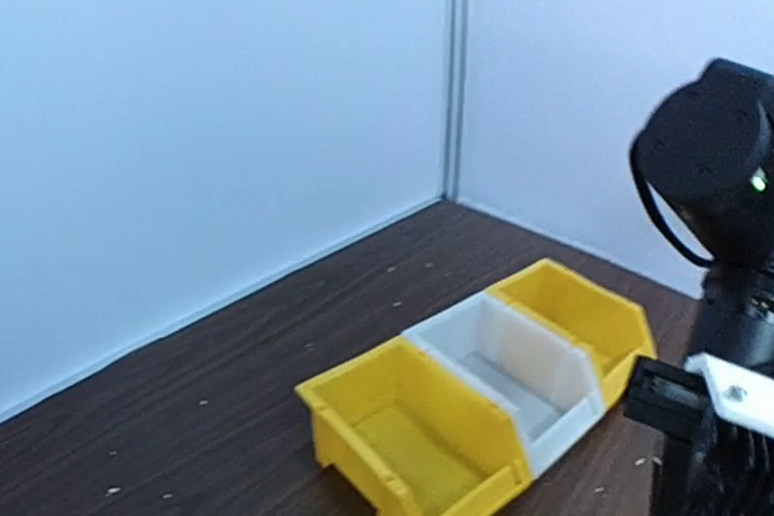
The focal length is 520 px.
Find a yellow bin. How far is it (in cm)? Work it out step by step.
Position in the image: (426, 448)
Edge pixels: (357, 487), (467, 386)
Apparent size = sqrt((467 - 357)^2 + (487 - 386)^2) = 149 px
Real size: about 12.6 cm
Depth = focal length * real size / apparent size = 520 * 12.6 / 149 = 44.0 cm
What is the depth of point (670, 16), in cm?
57.4
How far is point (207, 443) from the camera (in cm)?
48.6
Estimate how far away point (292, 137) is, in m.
0.701
